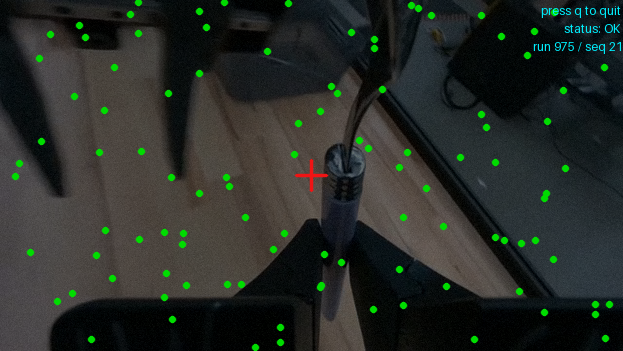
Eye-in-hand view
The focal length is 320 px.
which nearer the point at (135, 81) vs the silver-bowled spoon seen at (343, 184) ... The silver-bowled spoon seen at (343, 184)
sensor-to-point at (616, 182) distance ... 2.1 metres
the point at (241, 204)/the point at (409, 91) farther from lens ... The point at (409, 91)
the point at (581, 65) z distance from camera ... 2.2 metres
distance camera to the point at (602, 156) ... 2.2 metres
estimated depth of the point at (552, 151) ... 2.1 metres
